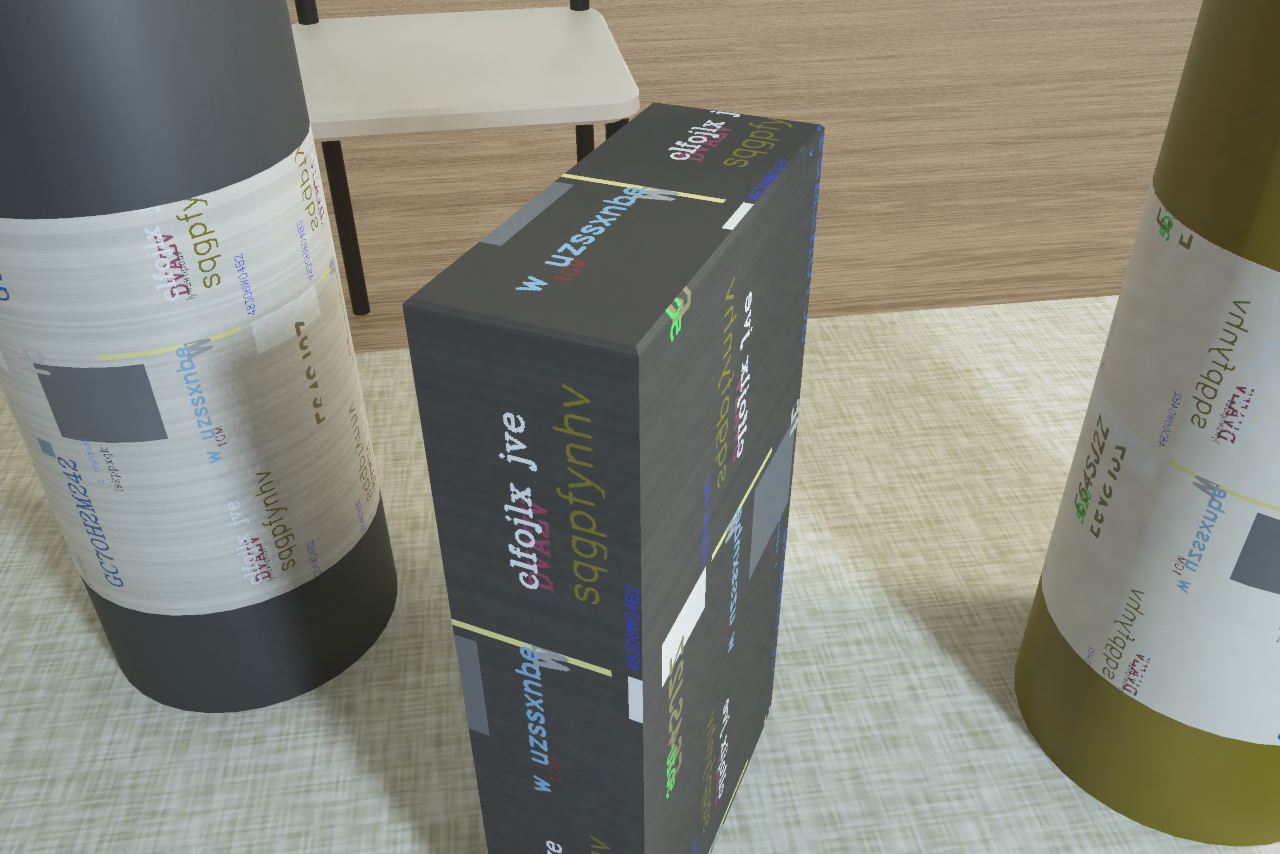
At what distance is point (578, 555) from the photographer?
0.167 meters

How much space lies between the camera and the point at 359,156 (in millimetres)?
2321

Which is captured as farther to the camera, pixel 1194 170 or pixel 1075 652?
pixel 1075 652

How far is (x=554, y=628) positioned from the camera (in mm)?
179

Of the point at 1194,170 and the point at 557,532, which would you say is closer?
the point at 557,532

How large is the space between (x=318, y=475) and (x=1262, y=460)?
22.3cm

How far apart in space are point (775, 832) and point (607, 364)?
0.592ft

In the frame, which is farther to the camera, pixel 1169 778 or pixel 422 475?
pixel 422 475

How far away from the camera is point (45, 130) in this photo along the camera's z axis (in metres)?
0.212

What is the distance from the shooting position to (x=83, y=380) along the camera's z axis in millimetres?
245

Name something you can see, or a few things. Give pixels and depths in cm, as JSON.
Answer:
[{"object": "box", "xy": [622, 476], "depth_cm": 15.4}]

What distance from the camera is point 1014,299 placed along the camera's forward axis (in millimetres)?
1773

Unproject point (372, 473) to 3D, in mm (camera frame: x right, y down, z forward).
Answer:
(-80, 14, 320)

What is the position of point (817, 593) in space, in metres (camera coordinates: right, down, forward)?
(0.058, 0.054, 0.350)

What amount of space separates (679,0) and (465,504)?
3482 mm

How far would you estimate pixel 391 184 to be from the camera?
2.193 metres

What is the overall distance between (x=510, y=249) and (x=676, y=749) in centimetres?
10.5

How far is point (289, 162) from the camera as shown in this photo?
0.820 feet
